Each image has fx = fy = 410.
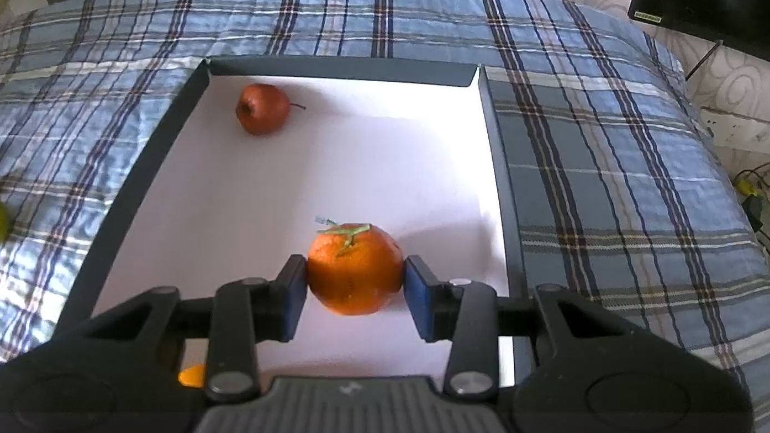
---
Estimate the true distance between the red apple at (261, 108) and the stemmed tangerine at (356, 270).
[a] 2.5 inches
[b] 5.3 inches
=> b
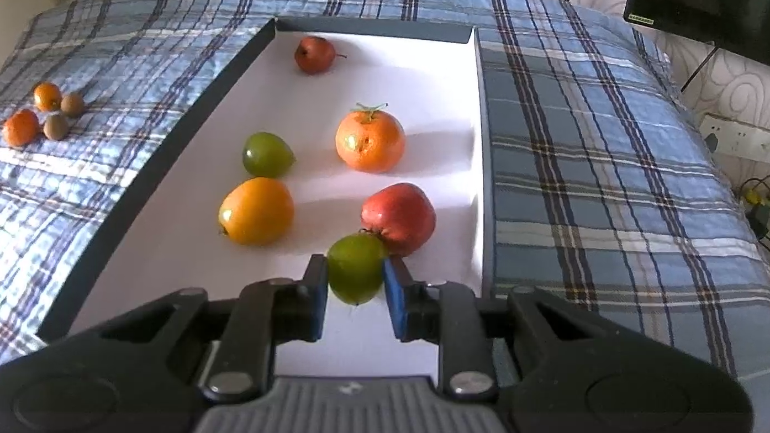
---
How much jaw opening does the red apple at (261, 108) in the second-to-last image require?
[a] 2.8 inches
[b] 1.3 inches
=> b
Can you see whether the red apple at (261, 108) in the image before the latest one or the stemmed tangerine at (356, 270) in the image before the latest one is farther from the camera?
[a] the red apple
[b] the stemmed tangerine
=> a
